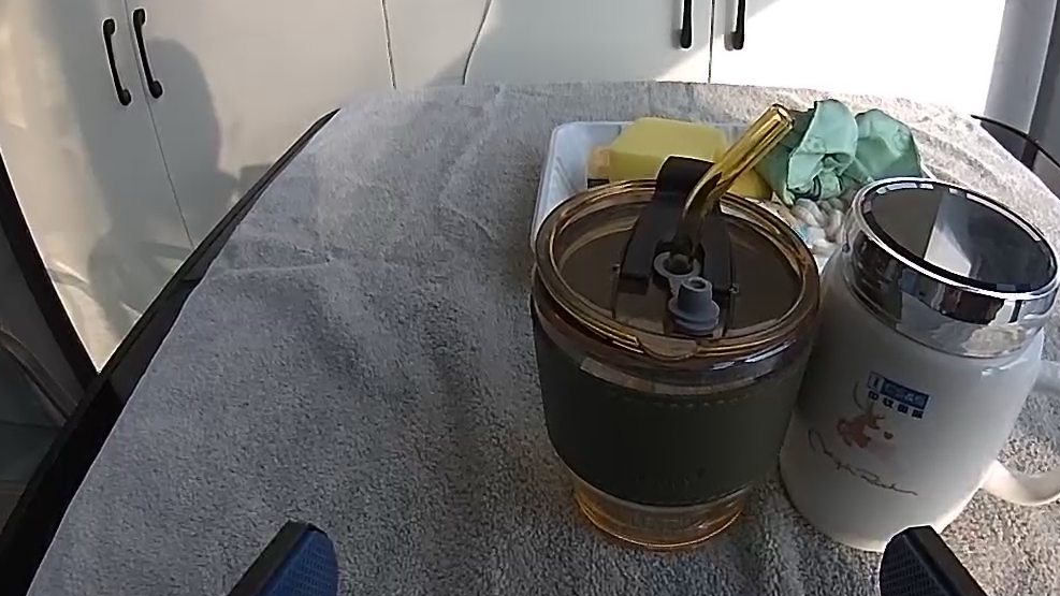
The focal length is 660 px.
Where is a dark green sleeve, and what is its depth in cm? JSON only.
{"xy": [668, 440], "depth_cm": 18.8}
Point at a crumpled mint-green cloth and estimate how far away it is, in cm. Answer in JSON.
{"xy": [847, 146], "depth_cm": 35.6}
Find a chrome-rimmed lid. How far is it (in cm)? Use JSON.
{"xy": [954, 258], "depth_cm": 17.7}
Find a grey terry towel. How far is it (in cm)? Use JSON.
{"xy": [396, 409], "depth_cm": 29.6}
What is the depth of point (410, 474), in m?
0.27
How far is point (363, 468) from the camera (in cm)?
26.8
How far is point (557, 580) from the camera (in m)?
0.23
